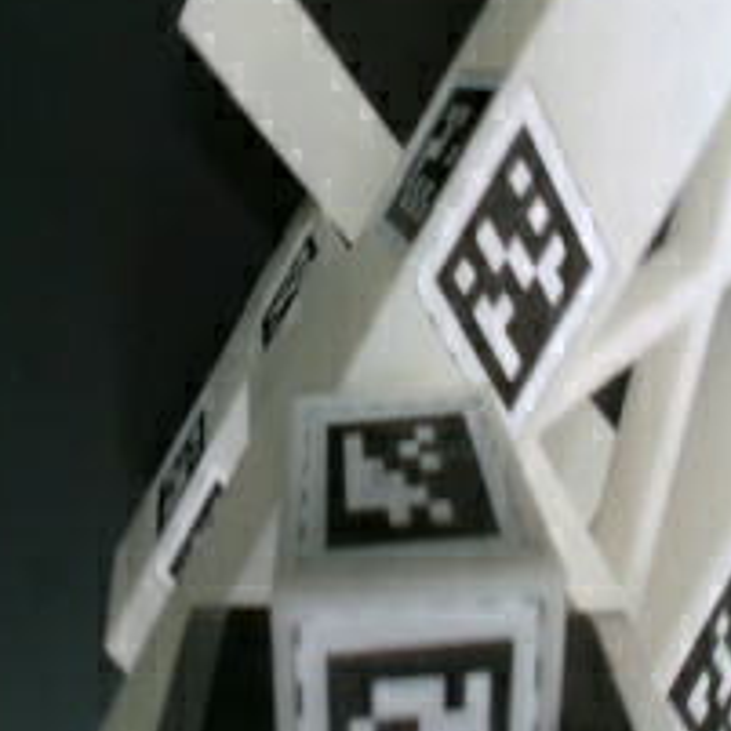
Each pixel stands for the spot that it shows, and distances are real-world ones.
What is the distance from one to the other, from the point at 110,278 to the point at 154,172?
24 mm

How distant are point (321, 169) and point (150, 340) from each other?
0.234 ft

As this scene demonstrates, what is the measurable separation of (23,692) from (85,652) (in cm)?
2.2

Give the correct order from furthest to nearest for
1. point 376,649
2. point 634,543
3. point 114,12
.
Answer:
point 114,12 → point 634,543 → point 376,649

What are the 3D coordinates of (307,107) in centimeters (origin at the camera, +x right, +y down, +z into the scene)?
(-1.5, -3.8, 15.0)

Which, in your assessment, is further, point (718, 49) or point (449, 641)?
point (718, 49)

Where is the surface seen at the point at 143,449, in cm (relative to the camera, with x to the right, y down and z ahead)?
(-7.4, 1.6, 19.3)

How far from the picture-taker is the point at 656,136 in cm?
10.1

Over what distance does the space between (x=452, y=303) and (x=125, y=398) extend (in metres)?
0.129

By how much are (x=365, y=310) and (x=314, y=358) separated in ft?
0.044

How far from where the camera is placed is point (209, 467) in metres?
0.156

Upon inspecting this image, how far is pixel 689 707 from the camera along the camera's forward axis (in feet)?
0.424

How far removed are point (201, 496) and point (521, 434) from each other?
3.54 inches

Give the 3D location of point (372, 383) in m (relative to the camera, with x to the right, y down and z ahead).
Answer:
(0.001, 0.002, 0.100)

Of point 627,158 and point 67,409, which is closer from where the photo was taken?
point 627,158

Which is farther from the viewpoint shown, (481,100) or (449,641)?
(481,100)

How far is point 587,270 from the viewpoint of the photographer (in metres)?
0.103

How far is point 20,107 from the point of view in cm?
16.8

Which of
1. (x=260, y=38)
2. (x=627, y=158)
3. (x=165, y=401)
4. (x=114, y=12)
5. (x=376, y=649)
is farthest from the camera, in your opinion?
(x=165, y=401)

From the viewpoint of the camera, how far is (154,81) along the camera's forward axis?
0.566 feet

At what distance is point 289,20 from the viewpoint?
0.145 meters

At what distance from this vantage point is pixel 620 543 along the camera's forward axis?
5.01 inches

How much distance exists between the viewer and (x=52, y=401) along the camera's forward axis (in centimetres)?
18.5
